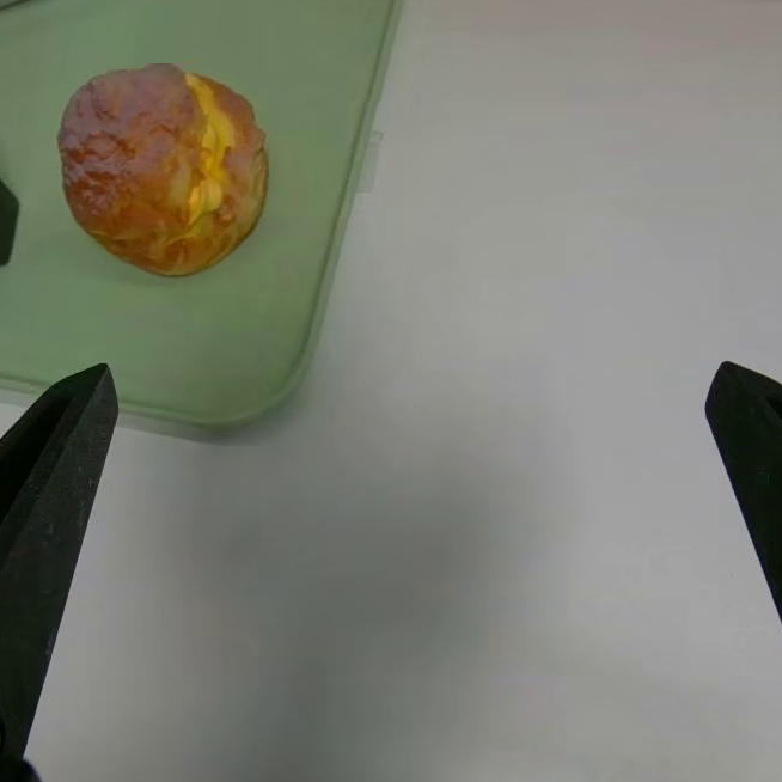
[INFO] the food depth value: 262 millimeters
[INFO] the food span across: 74 millimeters
